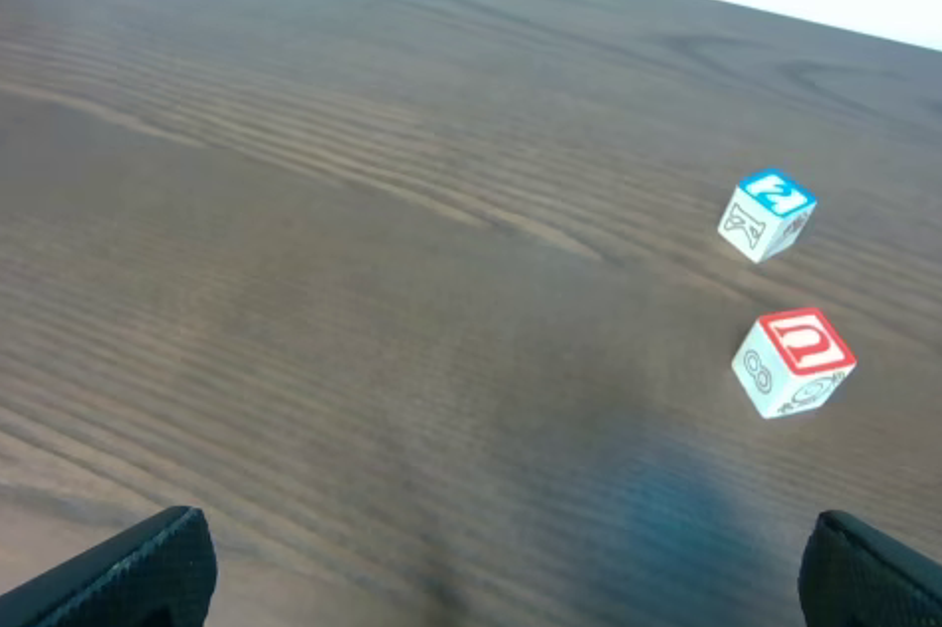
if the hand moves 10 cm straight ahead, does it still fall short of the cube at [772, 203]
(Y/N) Y.
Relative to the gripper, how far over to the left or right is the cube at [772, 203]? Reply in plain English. Compared with the fingertips, the cube at [772, 203] sits off to the side by 13.0 cm to the right.
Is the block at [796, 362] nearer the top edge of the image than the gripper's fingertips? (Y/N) Y.
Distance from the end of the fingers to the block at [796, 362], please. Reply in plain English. Measured from the fingertips, the block at [796, 362] is 18.8 cm away.
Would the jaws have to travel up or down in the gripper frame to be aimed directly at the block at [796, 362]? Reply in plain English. In the end effector's frame, pointing straight at the block at [796, 362] requires the gripper to move down.
